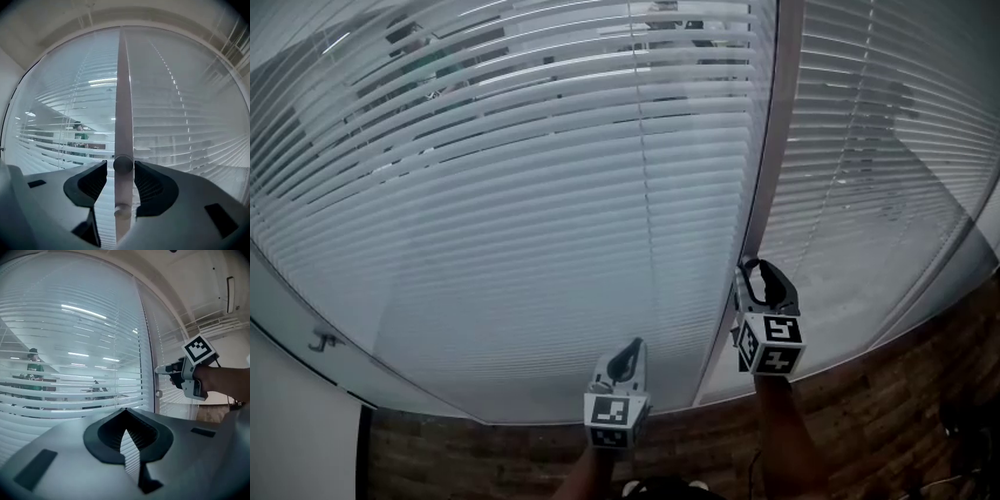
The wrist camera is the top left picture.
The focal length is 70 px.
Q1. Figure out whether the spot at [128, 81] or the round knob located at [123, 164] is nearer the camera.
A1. The round knob located at [123, 164]

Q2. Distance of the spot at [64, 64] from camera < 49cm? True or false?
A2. True

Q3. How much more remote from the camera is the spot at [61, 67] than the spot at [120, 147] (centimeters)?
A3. 10.5cm

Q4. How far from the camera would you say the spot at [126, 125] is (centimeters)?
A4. 13.3cm

